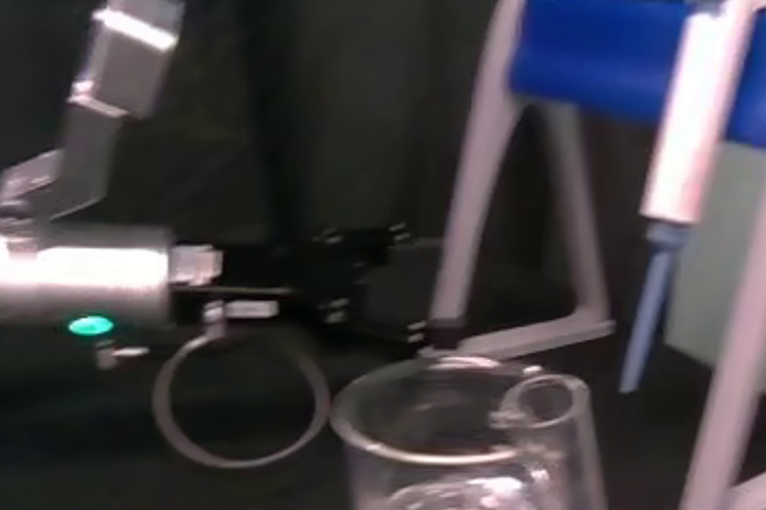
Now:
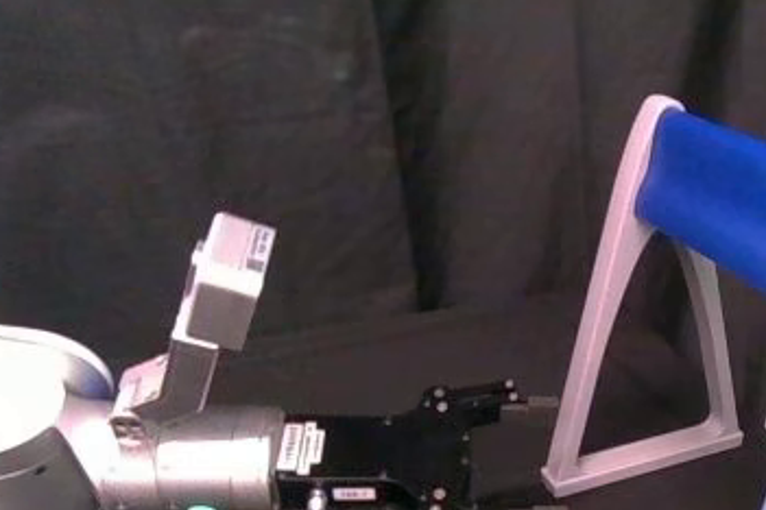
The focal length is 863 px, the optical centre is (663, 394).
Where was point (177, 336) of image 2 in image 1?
[78, 100]
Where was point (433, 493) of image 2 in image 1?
[332, 303]
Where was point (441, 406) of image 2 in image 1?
[333, 239]
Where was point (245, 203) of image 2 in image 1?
hidden
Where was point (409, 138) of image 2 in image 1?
[262, 71]
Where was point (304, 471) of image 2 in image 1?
[201, 282]
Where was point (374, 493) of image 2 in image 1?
[272, 308]
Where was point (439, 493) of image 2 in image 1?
[340, 302]
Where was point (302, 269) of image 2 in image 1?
[149, 200]
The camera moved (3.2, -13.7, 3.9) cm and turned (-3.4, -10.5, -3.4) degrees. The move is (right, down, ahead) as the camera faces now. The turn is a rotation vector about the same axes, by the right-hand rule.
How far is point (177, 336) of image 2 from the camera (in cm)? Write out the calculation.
In image 1: (78, 100)
Lens distortion: too large to triangulate
Estimated depth ≈ 35.6 cm
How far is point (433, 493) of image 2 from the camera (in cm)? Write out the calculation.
In image 1: (332, 303)
Lens distortion: small
Corrected for the turn = (332, 303) rotated by (3.4, 10.5, 3.4) degrees = (508, 242)
Shift in y = 242 - 493 = -251 px
Pixels from centre = 242 - 394 = -152 px
Depth = (focal length * move down - pixels from centre * move ahead) / shift = (863 * (-13.7) - (-152) * 3.9) / (-251) = (-11823.1 - (-592.8)) / (-251) = -11230.3 / (-251) = 44.7 cm
